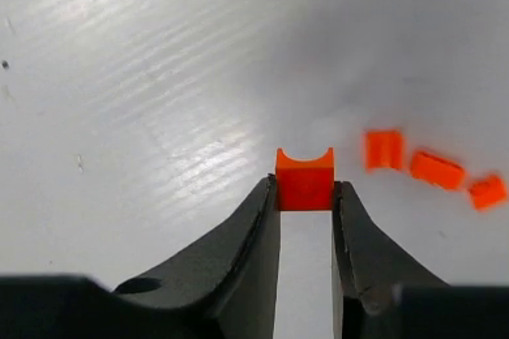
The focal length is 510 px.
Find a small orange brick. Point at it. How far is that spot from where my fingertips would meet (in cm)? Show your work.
Where the fingertips would meet: pixel (306, 190), depth: about 14.9 cm
Small orange brick: pixel (487, 192), depth: about 23.0 cm
Forward = object depth - fingertip depth = 23.0 - 14.9 = 8.1 cm
Right of the fingertips: about 7.8 cm
Down from the fingertips: about 1.1 cm
Distance = sqrt(forward^2 + right^2 + down^2) = sqrt(8.1^2 + 7.8^2 + 1.1^2) = 11.3 cm
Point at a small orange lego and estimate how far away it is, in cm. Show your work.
Location: (304, 181)
Edge pixels: (277, 179), (333, 179)
Size in the image = 333 - 277 = 56 px
Actual size: about 1.5 cm
Distance = focal length * actual size / size in the image = 510 * 1.5 / 56 = 13.7 cm
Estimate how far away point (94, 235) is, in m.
0.23
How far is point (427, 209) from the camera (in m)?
0.24
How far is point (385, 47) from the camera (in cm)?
20.9
